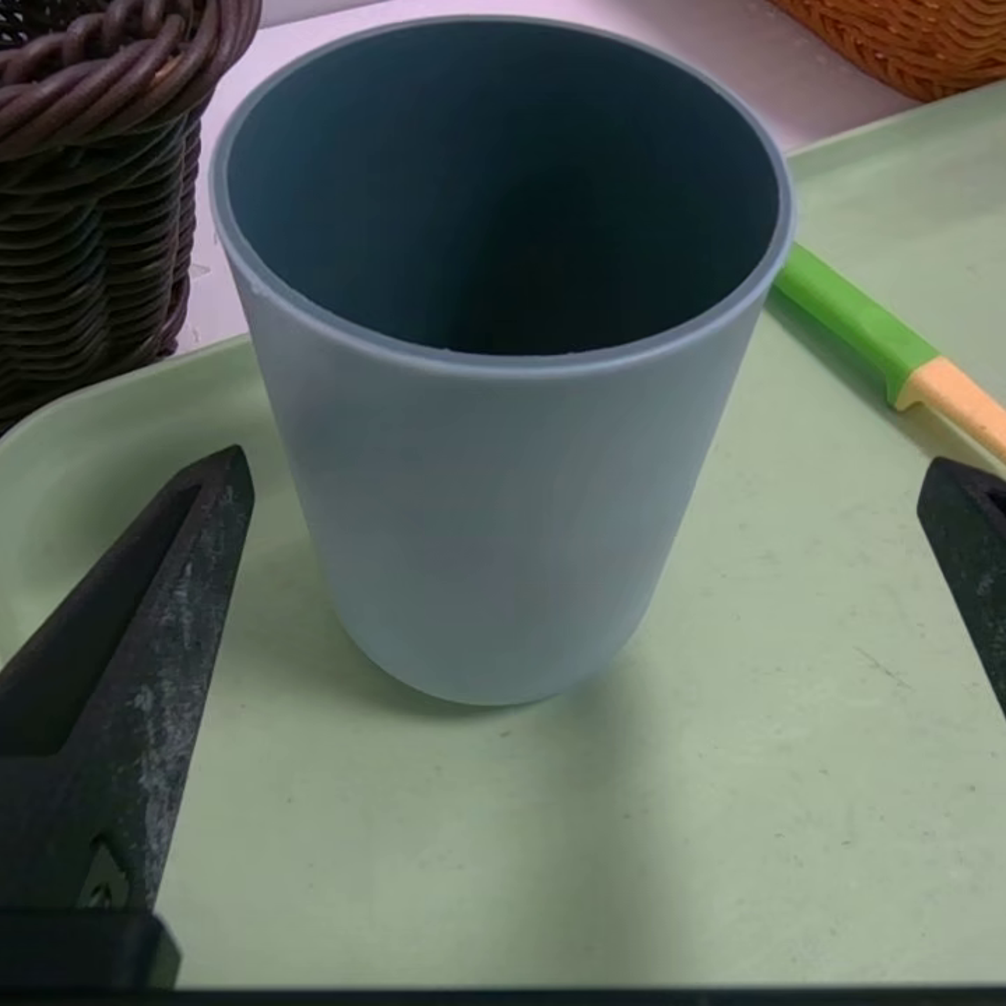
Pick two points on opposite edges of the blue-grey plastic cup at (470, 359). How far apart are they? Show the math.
Actual span ≈ 6.4 cm
Endpoints: (276, 419), (780, 266)
Span in the image = √((780 − 276)² + (419 − 266)²) = 527 px
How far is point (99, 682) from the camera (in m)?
0.08
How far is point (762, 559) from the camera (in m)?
0.20
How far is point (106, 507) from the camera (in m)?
0.20
